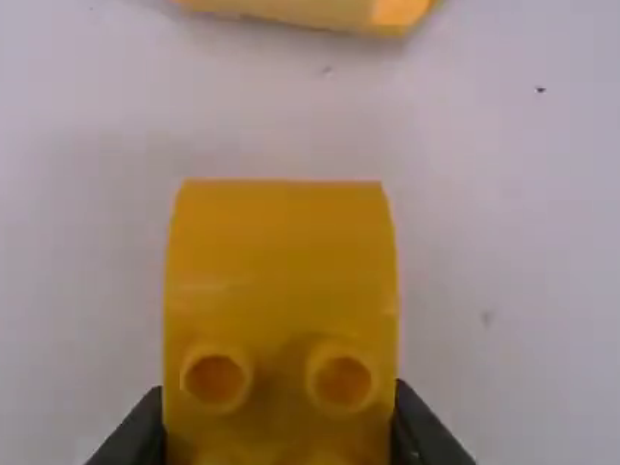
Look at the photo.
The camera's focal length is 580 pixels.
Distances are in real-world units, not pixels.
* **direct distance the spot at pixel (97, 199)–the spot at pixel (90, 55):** 3.2 cm
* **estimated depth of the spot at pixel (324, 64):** 12.2 cm
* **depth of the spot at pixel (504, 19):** 12.0 cm
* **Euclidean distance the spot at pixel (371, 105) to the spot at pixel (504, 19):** 3.2 cm
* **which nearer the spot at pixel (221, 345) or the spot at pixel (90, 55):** the spot at pixel (221, 345)
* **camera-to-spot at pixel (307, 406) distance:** 7.8 cm
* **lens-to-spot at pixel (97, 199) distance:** 12.7 cm
